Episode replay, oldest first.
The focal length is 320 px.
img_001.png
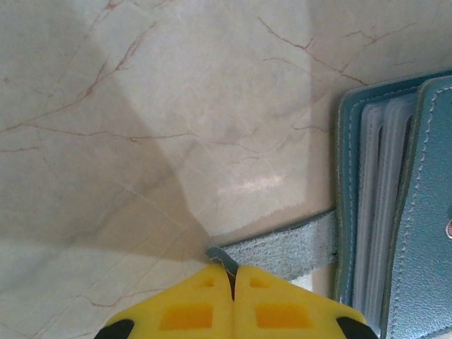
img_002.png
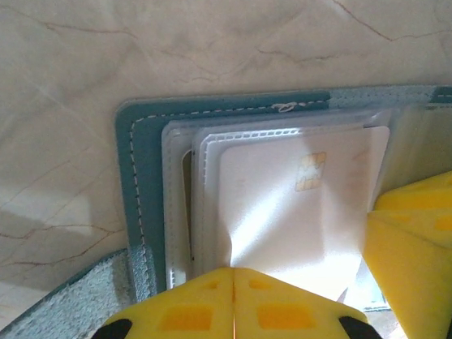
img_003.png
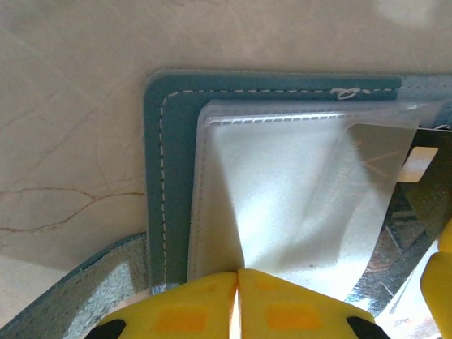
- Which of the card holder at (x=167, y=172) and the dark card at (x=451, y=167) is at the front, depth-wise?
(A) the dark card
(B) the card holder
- (B) the card holder
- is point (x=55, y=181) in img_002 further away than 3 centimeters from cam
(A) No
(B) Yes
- (B) Yes
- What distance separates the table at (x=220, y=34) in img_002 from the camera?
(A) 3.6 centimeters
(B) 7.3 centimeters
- (B) 7.3 centimeters
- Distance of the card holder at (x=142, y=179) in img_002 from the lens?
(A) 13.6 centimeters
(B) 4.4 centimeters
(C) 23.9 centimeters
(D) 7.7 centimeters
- (D) 7.7 centimeters
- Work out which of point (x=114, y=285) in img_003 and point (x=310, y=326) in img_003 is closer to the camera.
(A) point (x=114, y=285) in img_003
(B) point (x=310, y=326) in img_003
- (B) point (x=310, y=326) in img_003
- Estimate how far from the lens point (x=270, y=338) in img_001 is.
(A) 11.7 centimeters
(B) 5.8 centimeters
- (B) 5.8 centimeters
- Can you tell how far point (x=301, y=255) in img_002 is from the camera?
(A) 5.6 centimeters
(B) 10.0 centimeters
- (B) 10.0 centimeters
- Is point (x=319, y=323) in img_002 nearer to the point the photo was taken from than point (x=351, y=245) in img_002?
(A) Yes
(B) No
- (A) Yes
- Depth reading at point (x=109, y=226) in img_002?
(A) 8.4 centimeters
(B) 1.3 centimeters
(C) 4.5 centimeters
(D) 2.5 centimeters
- (A) 8.4 centimeters
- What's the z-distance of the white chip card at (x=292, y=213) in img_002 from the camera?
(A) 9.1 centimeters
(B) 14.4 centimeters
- (A) 9.1 centimeters
